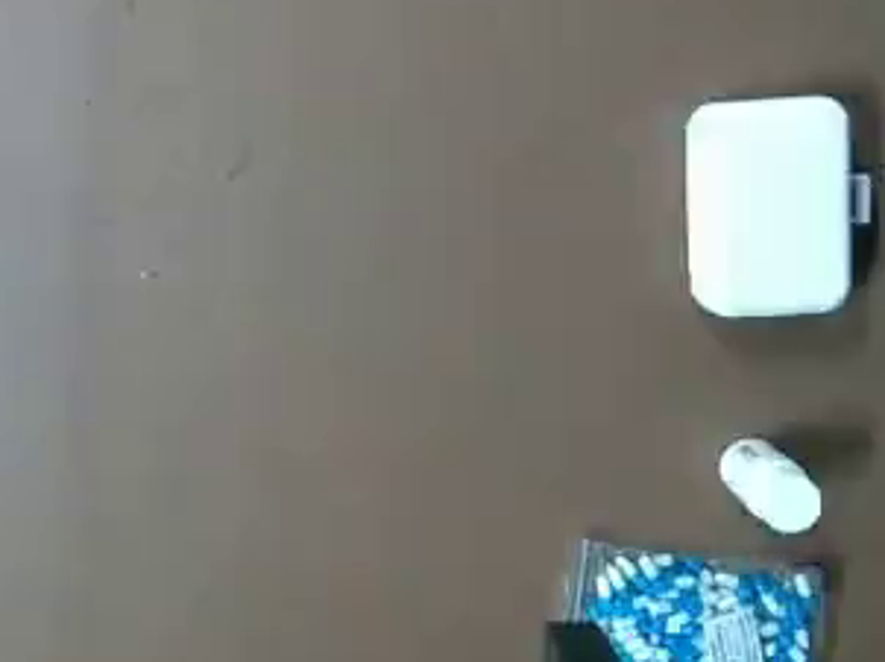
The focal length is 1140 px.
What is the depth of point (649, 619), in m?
0.613
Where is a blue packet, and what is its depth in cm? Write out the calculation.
Pixel: (701, 628)
Opposite edges: (565, 613), (821, 642)
Span in pixels = √((821 − 565)² + (642 − 613)²) = 258 px
Real span ≈ 14.0 cm
Distance = focal length × real span ÷ span in pixels = 1140 × 14.0 ÷ 258 = 61.9 cm
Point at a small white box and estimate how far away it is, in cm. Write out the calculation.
Pixel: (766, 159)
Opposite edges: (770, 101), (770, 314)
Span in pixels = 314 − 101 = 213 px
Real span ≈ 10.5 cm
Distance = focal length × real span ÷ span in pixels = 1140 × 10.5 ÷ 213 = 56.2 cm
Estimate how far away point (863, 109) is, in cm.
58.3
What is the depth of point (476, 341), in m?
0.604
